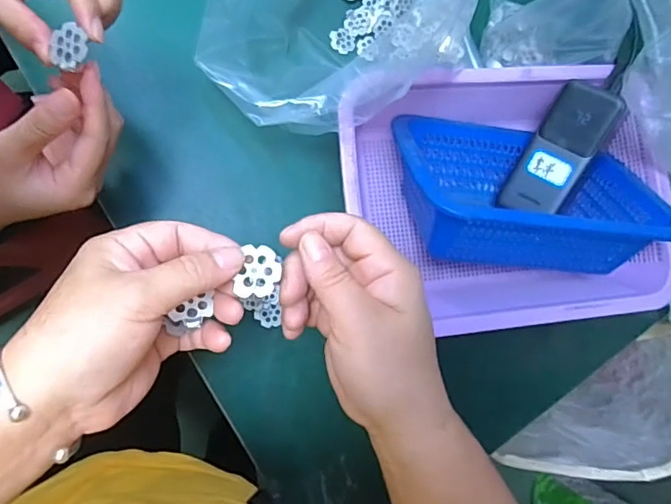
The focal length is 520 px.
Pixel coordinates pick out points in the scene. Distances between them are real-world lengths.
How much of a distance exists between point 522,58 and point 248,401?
424 mm

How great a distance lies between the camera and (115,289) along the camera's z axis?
0.706 feet

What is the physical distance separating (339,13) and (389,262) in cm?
34.0

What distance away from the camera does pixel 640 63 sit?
45.6 cm

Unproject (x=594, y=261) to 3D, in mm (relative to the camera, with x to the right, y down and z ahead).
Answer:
(225, 7, 471)

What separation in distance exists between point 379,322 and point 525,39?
403mm

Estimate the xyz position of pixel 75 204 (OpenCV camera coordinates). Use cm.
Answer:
(-15.7, -2.9, 30.0)

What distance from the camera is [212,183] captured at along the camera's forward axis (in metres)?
0.474

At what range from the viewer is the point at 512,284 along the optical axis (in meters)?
0.523

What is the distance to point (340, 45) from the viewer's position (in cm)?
50.2

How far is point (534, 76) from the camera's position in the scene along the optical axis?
461 mm

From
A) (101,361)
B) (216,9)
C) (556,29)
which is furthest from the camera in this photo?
(556,29)

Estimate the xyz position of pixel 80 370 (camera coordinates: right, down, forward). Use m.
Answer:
(-0.104, 0.048, 0.209)

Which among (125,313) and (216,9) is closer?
(125,313)

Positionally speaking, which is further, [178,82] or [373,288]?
[178,82]

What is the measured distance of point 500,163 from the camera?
52.5 cm

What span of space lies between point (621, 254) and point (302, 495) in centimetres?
34.5

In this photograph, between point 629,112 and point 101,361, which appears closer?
point 101,361

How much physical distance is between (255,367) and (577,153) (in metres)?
0.340

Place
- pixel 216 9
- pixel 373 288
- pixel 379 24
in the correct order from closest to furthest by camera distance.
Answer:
pixel 373 288 < pixel 216 9 < pixel 379 24

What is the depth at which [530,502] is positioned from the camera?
1.235 meters

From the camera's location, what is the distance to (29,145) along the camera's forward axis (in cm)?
27.7

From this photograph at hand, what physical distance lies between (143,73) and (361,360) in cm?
35.1
